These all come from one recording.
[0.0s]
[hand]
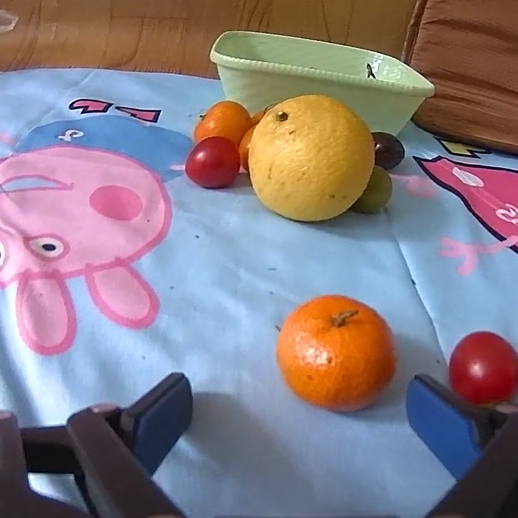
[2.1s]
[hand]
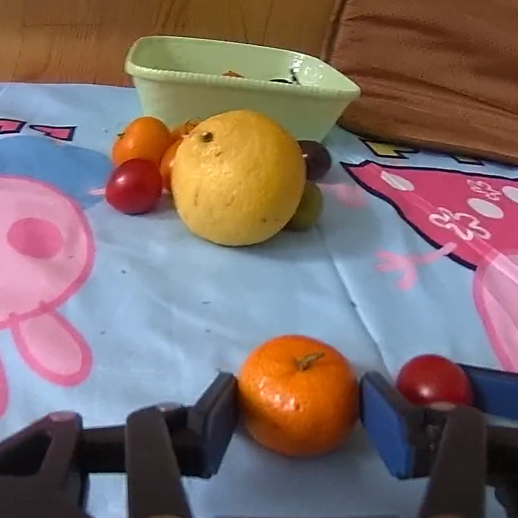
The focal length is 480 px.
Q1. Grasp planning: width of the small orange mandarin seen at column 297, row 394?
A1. approx. 3.6 cm

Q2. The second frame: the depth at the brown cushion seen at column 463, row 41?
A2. approx. 50.0 cm

